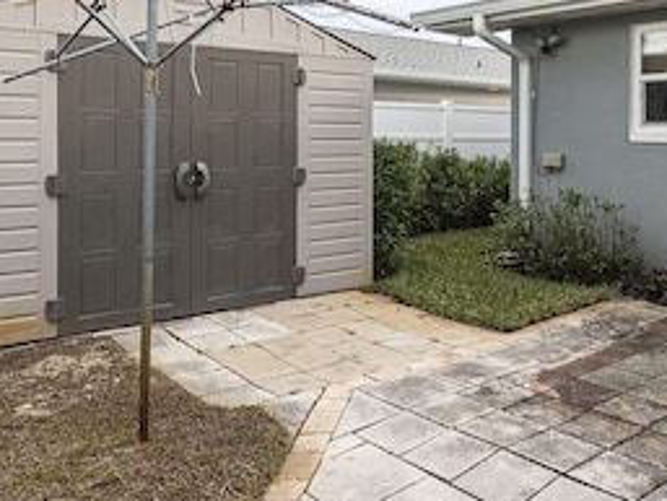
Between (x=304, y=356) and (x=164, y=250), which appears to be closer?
(x=304, y=356)

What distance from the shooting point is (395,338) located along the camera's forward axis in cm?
468

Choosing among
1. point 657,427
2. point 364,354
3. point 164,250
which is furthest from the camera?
point 164,250

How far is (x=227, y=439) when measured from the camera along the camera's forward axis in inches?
128

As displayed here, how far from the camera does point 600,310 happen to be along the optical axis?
504cm

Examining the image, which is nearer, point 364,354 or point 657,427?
point 657,427

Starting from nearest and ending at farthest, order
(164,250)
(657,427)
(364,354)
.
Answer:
(657,427) < (364,354) < (164,250)

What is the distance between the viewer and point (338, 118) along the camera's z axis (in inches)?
227

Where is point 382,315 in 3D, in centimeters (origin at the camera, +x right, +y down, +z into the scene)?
(40, 45, 526)

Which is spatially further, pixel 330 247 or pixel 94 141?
pixel 330 247

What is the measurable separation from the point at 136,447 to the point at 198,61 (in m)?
2.85

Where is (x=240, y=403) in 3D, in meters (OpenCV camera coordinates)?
(-0.41, 0.72, 3.73)

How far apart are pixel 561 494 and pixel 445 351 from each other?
1.80 metres

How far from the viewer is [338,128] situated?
5.78 m

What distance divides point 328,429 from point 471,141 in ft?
23.5

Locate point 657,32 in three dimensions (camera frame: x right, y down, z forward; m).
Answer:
(2.81, -1.88, 5.51)

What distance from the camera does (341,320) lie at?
5169 mm

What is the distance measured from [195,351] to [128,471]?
1.61 metres

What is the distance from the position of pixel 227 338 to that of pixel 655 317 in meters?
2.93

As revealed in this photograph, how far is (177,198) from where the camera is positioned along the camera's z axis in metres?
5.26

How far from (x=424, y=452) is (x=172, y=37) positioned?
3473 millimetres

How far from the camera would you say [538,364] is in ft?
12.9

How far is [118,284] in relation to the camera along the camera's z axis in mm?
5154
